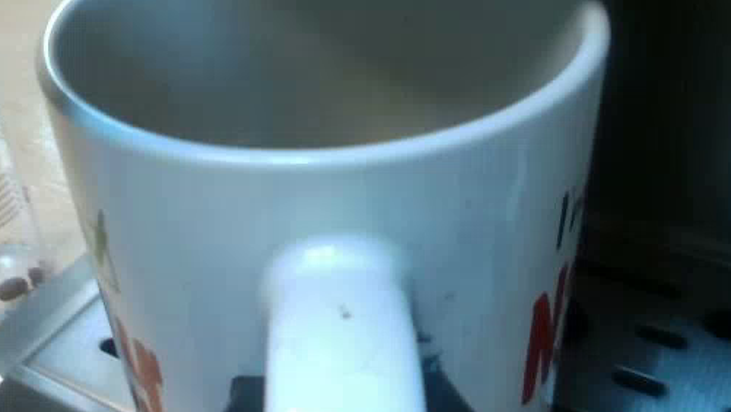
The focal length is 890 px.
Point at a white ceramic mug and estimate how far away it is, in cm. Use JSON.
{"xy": [324, 124], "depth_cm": 18.2}
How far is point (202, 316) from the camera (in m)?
0.124
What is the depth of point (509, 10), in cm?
15.9
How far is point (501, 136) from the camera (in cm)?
11.3
